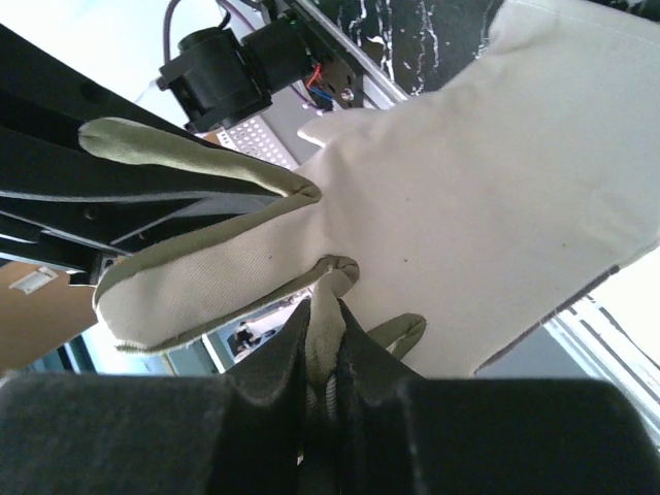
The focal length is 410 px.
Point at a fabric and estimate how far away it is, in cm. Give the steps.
Location: (480, 200)
Endpoints: (339, 113), (501, 348)
Size in the image = √((501 − 339)² + (348 − 113)²) = 285 px
Physical size ≈ 13.4 cm
Distance from the camera = focal length × physical size ÷ size in the image = 410 × 13.4 ÷ 285 = 19.3 cm
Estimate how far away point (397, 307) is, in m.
0.168
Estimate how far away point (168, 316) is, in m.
0.124
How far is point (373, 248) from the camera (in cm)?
17.4
